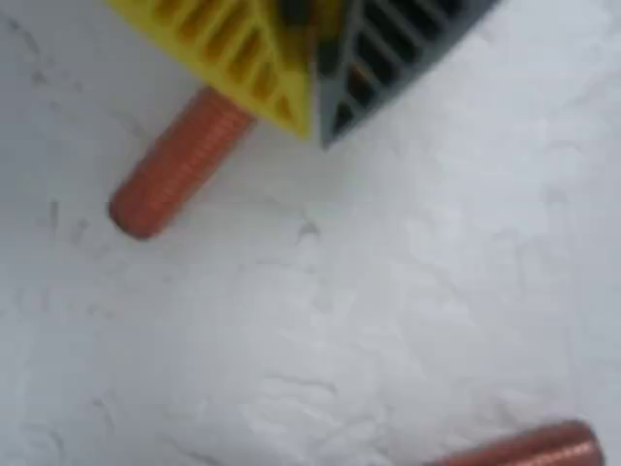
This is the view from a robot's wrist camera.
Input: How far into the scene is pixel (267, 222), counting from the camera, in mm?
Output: Approximately 149 mm
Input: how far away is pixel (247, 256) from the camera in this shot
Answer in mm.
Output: Approximately 149 mm
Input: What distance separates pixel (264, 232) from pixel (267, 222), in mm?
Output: Approximately 3 mm
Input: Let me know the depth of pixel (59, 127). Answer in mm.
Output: Approximately 145 mm
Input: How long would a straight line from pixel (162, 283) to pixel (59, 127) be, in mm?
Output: Approximately 61 mm
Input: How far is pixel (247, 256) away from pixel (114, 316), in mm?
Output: Approximately 50 mm
